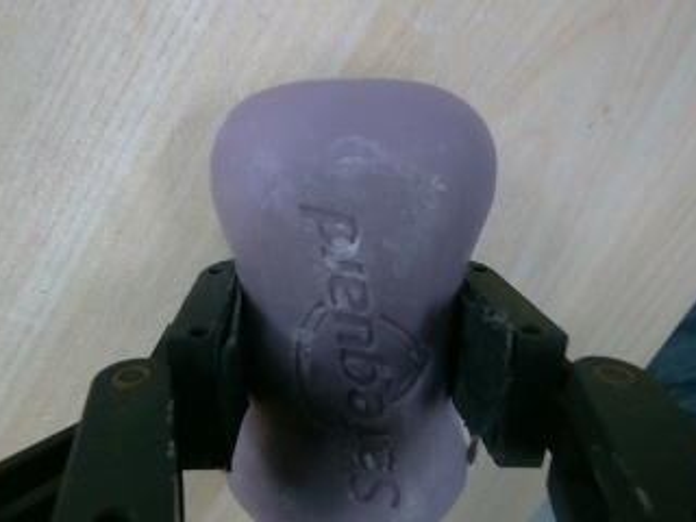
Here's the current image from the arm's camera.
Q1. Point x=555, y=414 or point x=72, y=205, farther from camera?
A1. point x=72, y=205

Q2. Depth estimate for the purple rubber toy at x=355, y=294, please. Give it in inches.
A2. 2.8

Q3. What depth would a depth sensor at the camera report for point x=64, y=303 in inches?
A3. 4.0

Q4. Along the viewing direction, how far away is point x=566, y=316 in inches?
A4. 5.0

